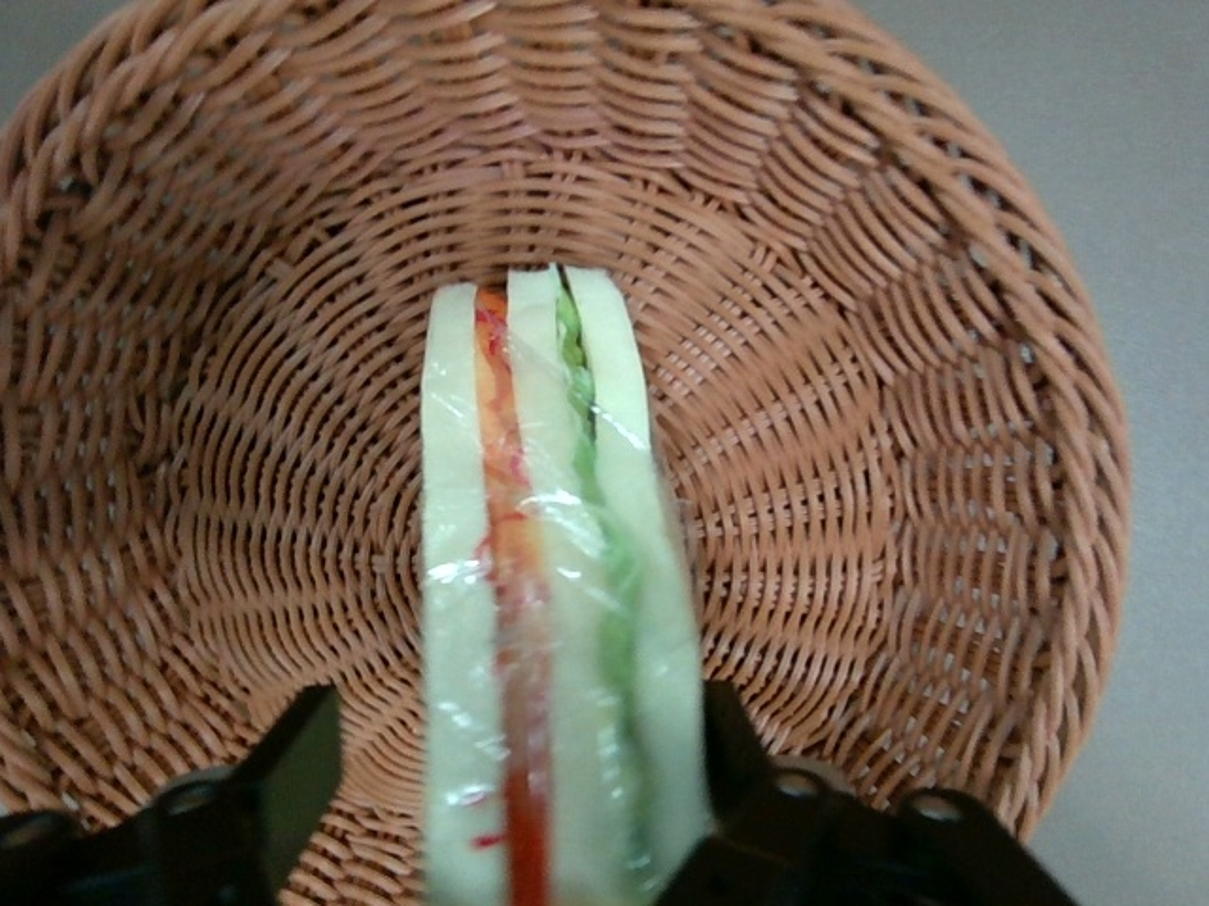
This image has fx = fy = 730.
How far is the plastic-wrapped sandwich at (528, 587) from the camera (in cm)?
14.2
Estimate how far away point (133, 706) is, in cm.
21.2
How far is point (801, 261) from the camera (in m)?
0.191
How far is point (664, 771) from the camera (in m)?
0.137
